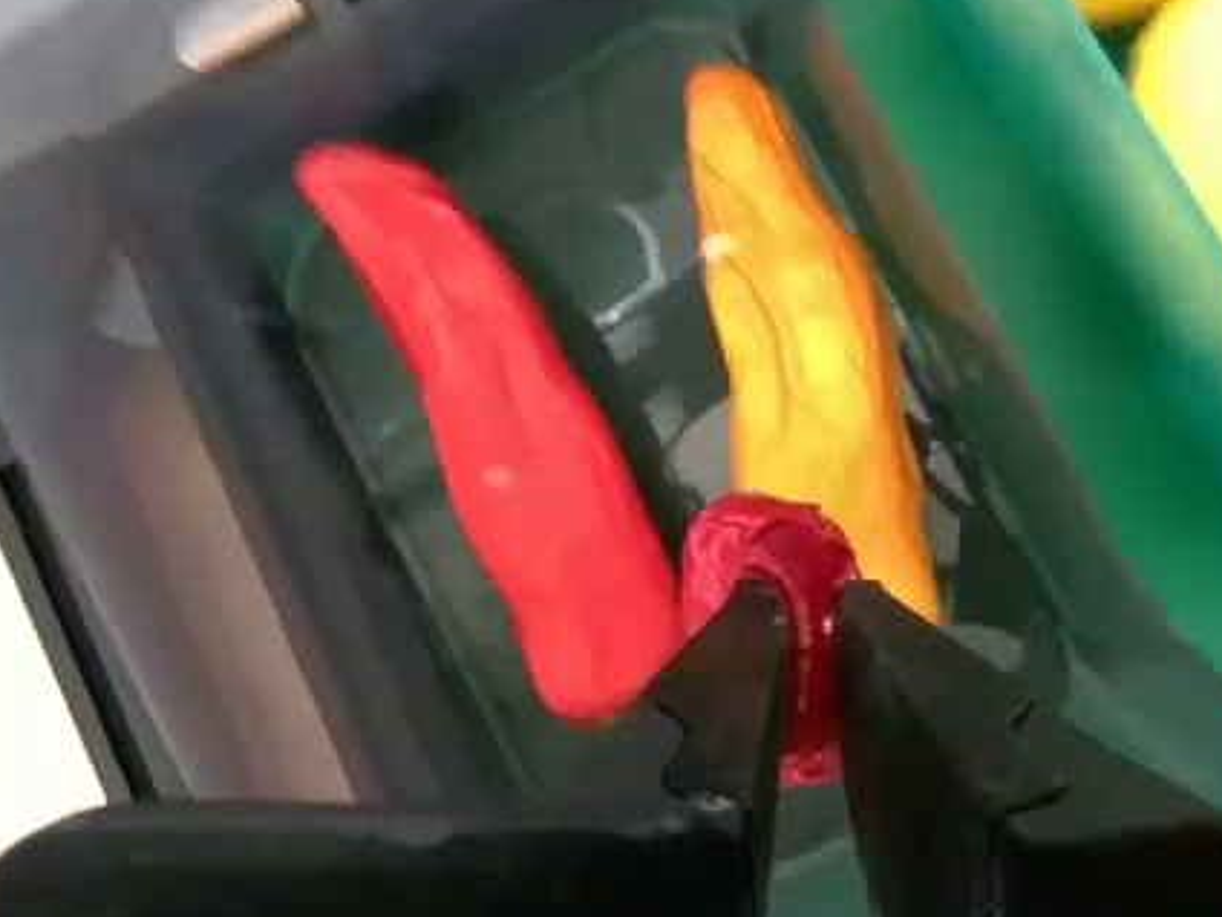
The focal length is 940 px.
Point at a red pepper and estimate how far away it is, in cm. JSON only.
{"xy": [537, 471], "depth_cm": 18.1}
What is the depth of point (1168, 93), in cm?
16.1
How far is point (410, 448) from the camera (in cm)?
21.5
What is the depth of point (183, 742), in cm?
21.5
